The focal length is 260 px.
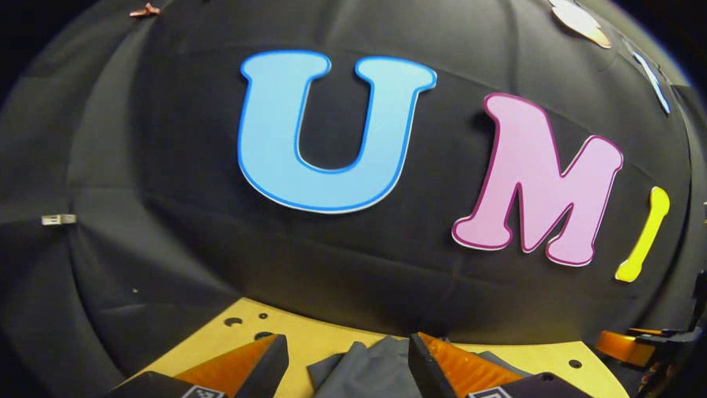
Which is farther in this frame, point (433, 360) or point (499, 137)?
point (499, 137)

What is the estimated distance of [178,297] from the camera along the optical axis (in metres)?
0.49

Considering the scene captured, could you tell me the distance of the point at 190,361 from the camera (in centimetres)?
29.7

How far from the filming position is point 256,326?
1.532ft

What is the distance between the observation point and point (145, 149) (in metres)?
0.46

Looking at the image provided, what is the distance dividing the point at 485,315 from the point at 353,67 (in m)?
0.63

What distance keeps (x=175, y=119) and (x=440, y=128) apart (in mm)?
548

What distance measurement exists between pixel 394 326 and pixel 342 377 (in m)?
0.20

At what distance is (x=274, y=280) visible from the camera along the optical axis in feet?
1.67

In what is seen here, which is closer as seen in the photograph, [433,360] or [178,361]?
[433,360]

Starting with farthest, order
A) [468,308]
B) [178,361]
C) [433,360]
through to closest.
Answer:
[468,308] → [178,361] → [433,360]

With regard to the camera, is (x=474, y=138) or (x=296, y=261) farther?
(x=296, y=261)

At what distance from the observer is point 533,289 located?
1.359ft

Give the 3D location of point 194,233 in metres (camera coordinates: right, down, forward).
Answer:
(-0.368, 0.079, 0.498)

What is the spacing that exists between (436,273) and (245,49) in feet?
2.11

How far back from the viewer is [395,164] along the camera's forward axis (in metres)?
0.41

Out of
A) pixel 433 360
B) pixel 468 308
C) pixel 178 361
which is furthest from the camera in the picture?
pixel 468 308

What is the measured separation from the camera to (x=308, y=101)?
1.345ft

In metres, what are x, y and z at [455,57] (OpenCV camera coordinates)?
(0.178, -0.293, 0.360)

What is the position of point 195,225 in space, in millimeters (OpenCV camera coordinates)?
(-357, 57, 492)

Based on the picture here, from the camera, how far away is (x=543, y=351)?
17.20 inches

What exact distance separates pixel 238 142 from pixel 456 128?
386mm

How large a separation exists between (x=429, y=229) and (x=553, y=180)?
0.27 metres
